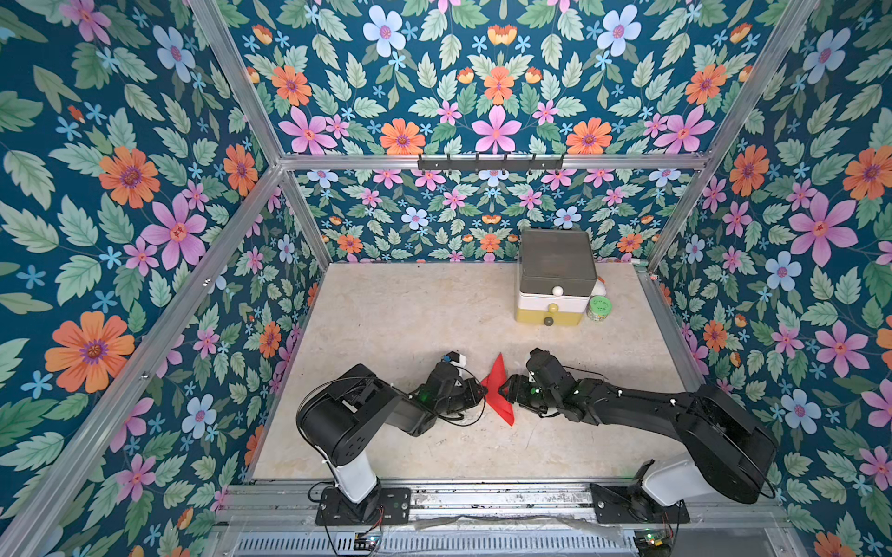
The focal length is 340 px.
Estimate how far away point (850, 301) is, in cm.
61.6
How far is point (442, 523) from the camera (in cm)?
73.0
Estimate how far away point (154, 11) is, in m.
0.604
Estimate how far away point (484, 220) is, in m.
1.134
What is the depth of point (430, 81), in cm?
80.1
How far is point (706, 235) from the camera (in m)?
0.992
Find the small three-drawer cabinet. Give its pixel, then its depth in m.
(557, 274), 0.918 m
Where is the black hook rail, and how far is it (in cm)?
(448, 164), 94.6 cm
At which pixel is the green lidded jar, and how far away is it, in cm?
(599, 307), 104.5 cm
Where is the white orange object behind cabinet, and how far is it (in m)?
(600, 288), 1.095 m
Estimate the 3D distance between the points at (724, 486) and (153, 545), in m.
0.932
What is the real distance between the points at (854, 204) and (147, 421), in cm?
131.1
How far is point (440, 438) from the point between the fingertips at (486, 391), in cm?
17.0
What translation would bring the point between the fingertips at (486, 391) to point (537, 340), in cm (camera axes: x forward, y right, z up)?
10.5, 15.9, 12.3
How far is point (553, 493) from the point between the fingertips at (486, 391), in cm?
28.3
